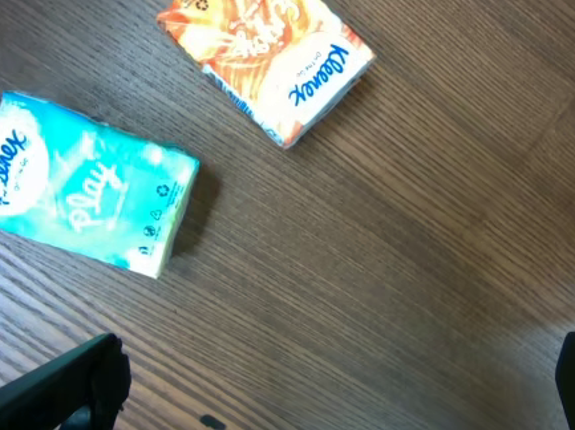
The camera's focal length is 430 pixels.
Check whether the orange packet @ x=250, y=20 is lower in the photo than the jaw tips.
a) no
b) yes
a
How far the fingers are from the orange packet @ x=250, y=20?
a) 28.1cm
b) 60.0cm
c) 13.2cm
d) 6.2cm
c
